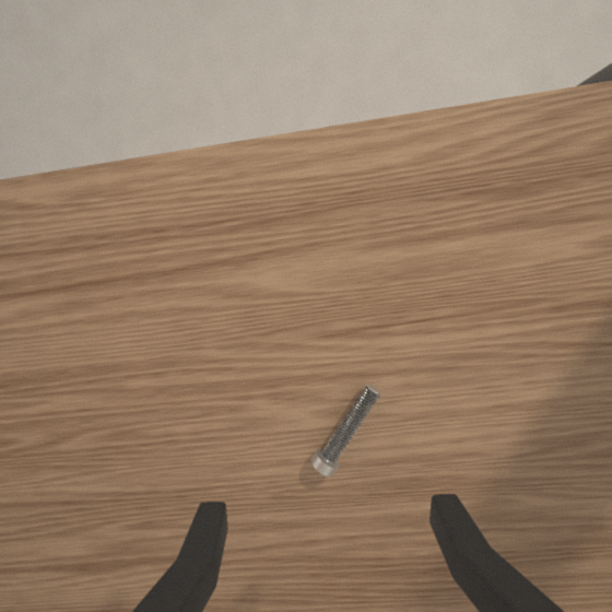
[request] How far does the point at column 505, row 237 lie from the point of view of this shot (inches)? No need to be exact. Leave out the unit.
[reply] 10
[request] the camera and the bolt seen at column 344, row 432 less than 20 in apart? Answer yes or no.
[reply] yes
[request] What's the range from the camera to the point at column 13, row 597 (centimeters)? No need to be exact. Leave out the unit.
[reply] 32
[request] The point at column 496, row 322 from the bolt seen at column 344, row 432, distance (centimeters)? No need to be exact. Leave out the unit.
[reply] 12
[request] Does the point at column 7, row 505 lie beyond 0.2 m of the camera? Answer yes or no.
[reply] yes
